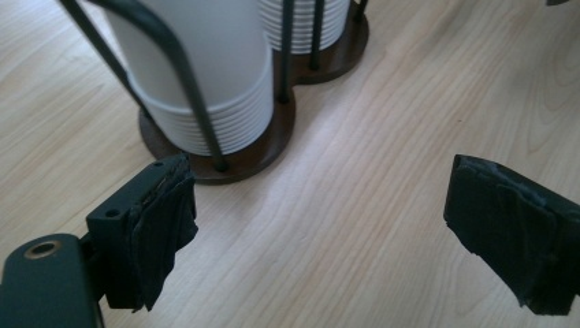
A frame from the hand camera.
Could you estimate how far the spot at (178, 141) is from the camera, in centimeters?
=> 17.8 centimeters
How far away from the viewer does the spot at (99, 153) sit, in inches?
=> 7.9 inches
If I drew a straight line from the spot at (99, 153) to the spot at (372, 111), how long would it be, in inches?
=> 7.6 inches
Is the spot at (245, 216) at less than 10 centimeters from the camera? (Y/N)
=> N
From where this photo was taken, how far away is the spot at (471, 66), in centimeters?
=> 24.1 centimeters
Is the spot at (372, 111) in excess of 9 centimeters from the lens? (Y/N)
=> Y
